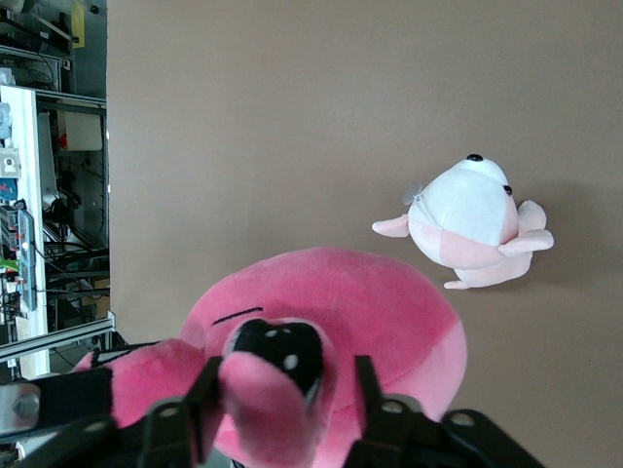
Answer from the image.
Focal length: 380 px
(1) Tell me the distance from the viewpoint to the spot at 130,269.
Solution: approximately 124.2 cm
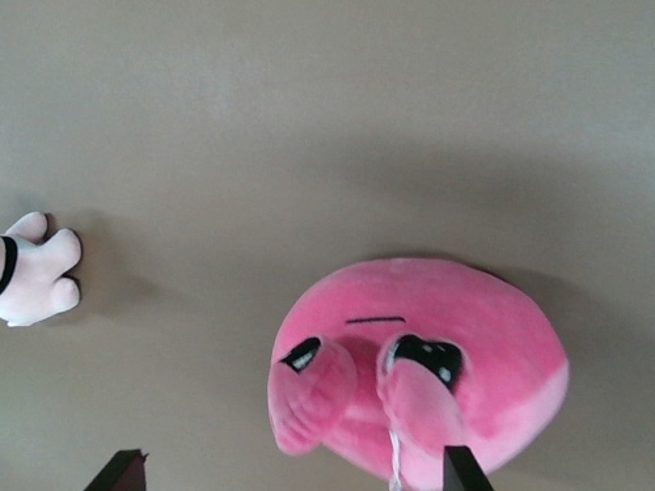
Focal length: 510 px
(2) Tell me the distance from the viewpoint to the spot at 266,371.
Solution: approximately 47.6 cm
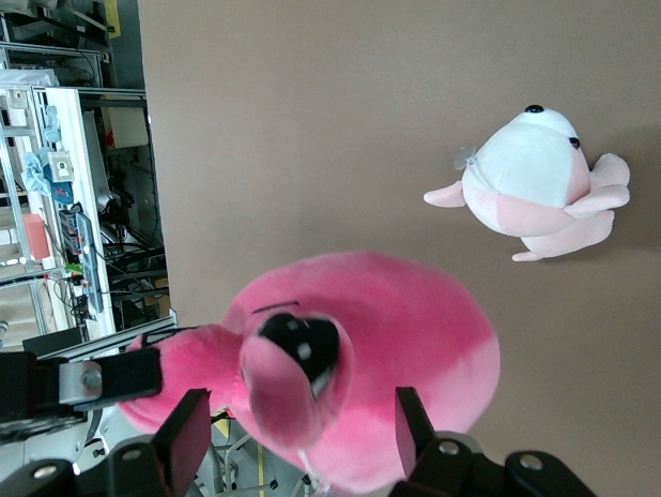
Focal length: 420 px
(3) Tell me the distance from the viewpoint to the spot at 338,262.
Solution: approximately 26.4 cm
